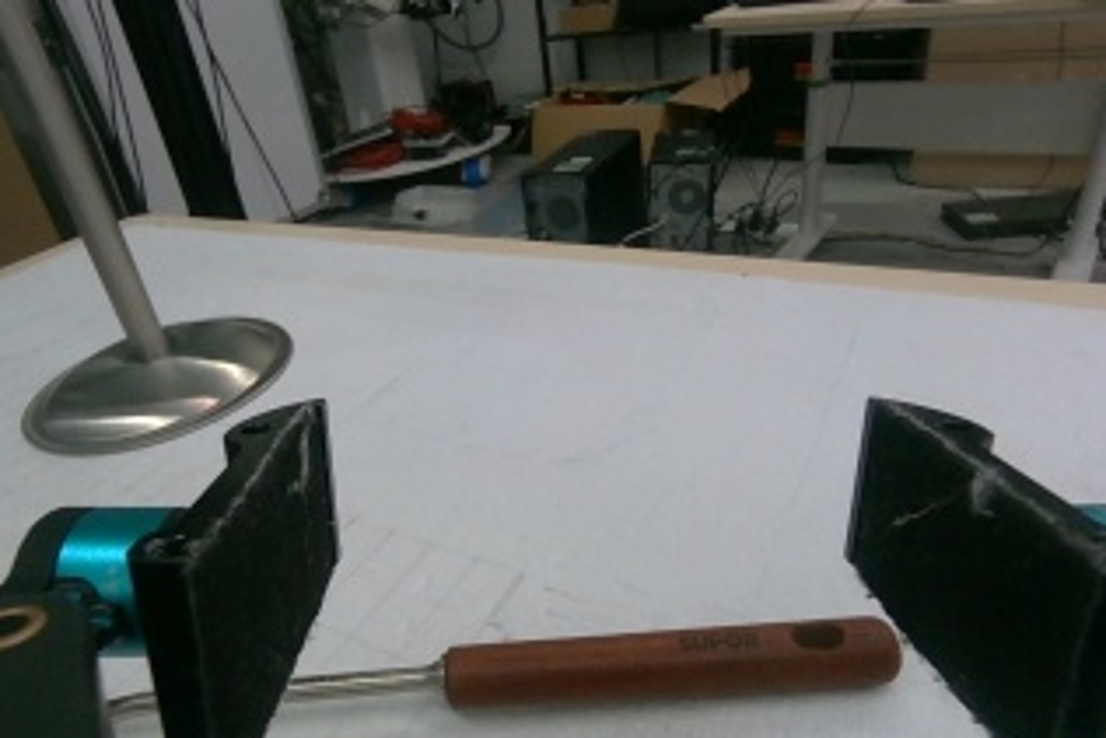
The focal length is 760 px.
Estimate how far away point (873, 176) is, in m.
2.47
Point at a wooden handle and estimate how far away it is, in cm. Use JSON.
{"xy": [670, 662], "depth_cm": 20.5}
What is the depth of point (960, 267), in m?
1.83
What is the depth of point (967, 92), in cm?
161.0
